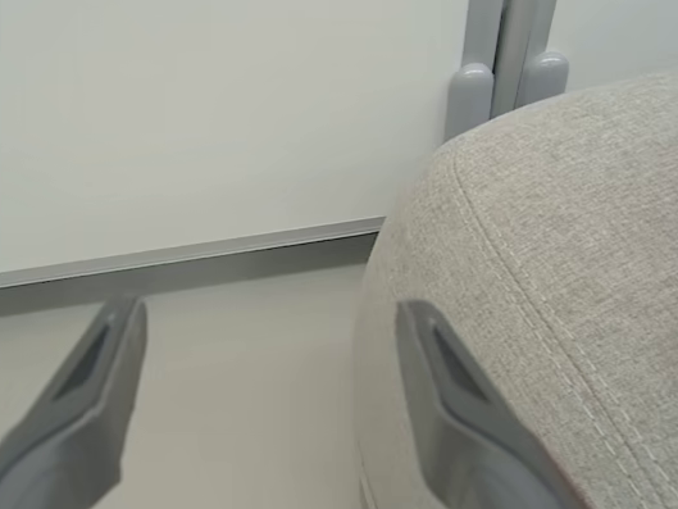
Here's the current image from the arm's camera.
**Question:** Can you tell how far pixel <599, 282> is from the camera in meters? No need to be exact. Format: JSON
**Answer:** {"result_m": 0.23}

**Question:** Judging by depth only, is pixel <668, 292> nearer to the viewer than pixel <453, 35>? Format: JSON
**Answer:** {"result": true}

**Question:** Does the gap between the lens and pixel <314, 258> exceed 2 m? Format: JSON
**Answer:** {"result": false}

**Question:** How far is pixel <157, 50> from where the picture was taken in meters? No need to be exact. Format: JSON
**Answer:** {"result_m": 0.51}

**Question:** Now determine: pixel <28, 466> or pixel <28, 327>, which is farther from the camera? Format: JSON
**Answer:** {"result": "pixel <28, 327>"}

